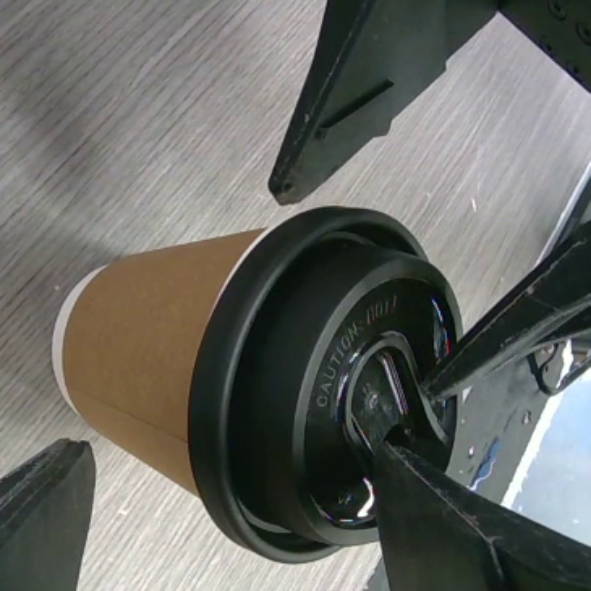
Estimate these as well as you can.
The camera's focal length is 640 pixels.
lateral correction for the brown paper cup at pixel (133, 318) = left
